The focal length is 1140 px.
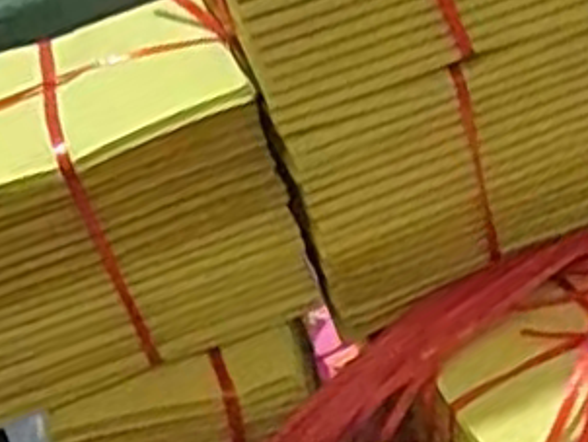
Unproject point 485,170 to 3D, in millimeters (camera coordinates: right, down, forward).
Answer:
(92, -24, 546)

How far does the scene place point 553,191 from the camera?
562 millimetres

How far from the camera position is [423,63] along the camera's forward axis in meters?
0.508

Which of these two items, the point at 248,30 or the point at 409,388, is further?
the point at 409,388

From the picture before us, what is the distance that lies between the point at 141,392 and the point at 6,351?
6.8cm

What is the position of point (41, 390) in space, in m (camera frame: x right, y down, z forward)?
(-0.116, 0.078, 0.561)

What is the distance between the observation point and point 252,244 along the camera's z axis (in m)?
0.545

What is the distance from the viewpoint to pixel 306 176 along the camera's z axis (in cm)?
52.3

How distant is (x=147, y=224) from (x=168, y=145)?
40 millimetres

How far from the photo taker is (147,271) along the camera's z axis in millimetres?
537

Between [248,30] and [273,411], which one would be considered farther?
[273,411]

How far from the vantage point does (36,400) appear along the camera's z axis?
1.852 ft

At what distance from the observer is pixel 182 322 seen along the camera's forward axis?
0.561m

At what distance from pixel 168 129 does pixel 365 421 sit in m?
0.166

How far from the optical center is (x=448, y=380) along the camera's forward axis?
53.3 centimetres

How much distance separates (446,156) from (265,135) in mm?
87

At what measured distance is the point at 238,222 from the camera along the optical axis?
53.5cm

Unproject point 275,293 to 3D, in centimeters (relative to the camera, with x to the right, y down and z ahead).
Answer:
(-0.8, 3.5, 56.6)

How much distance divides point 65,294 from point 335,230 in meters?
0.124

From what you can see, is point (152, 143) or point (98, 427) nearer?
point (152, 143)

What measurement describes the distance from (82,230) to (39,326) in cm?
5.4
